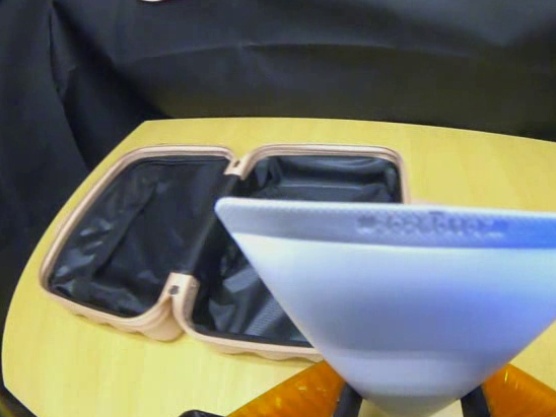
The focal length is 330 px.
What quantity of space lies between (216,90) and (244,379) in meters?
0.587

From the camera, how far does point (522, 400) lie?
0.221 ft

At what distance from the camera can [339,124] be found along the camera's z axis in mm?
633

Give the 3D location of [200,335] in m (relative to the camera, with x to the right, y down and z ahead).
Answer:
(-0.085, 0.130, 0.286)

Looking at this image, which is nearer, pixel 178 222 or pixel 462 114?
pixel 178 222

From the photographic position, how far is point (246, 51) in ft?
1.841

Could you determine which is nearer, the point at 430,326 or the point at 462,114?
the point at 430,326

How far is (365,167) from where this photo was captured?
441 millimetres

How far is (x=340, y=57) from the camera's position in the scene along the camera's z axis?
534mm

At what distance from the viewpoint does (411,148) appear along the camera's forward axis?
0.544 metres

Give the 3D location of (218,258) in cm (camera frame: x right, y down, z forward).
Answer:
(-7.1, 6.2, 37.0)

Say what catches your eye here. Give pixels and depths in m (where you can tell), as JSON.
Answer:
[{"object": "pale wooden table", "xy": [75, 363]}, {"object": "tube", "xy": [420, 302], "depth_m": 0.051}]

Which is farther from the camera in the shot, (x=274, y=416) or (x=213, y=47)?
(x=213, y=47)

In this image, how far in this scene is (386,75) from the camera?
537mm

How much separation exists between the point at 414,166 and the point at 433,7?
0.329 meters

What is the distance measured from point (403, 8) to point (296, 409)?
0.599m

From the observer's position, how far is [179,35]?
55.0cm

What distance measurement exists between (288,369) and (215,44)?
0.609 metres
